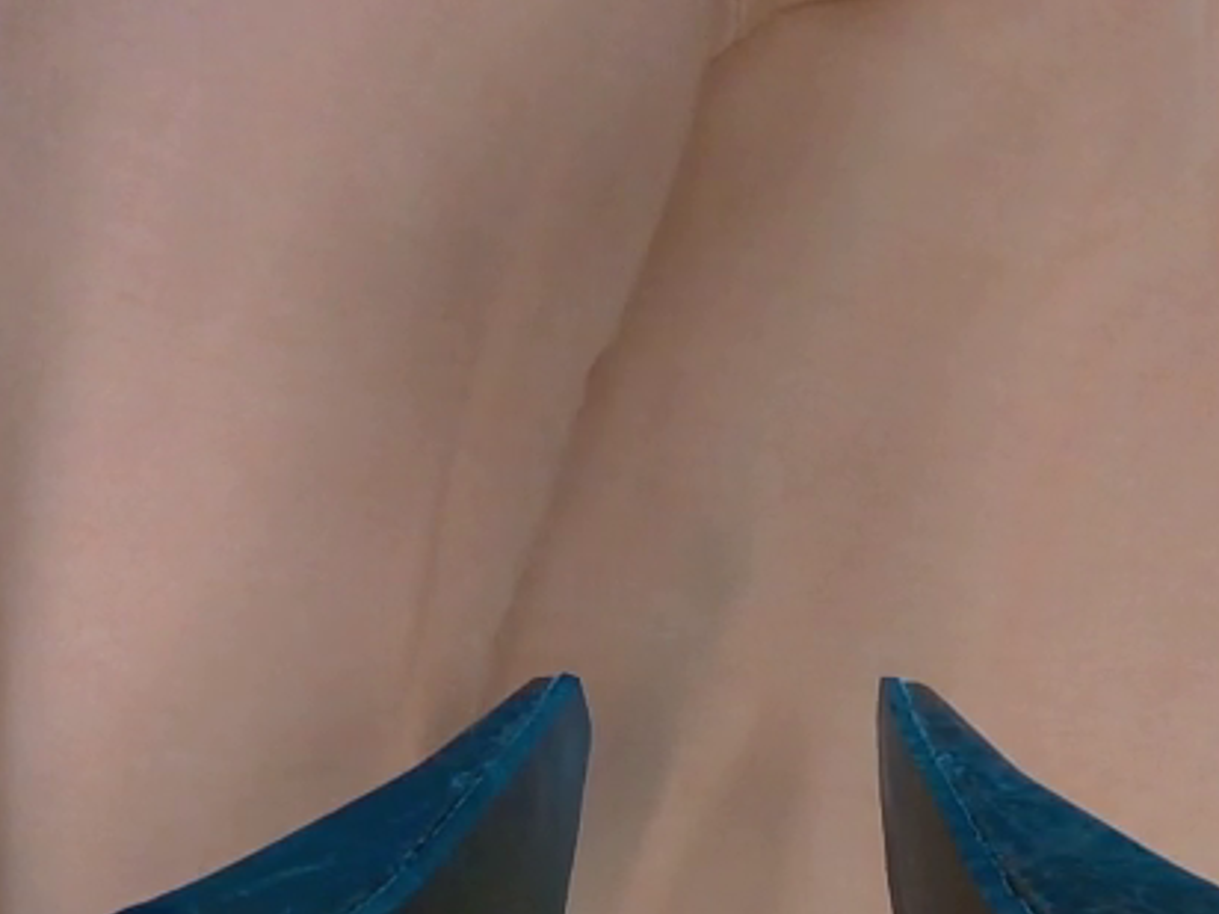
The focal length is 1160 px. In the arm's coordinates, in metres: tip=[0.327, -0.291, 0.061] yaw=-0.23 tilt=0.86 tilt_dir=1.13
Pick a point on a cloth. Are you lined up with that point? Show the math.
Cloth: pixel (1111, 294)
Where the gripper would land if lowered vertically: (677, 659)
Gap right in the image ≈ 0.079 m
Gap up in the image ≈ 0.062 m
Image right, in the arm's axes = (cos(yaw), sin(yaw)) = (cos(-0.23), sin(-0.23)) = (0.974, -0.228)
Image up, in the arm's axes = (-sin(yaw), cos(yaw)) = (0.228, 0.974)
Move = gap right × image right + gap up × image up = 0.079 × (0.974, -0.228) + 0.062 × (0.228, 0.974) = (0.091, 0.042) m
Goal = tip + move = (0.327, -0.291) + (0.091, 0.042) = (0.418, -0.249) m
Length of the move = √(0.091² + 0.042²) = 0.100 m
Lined up (within 0.02 m)? 0.100 ≥ 0.02, so no
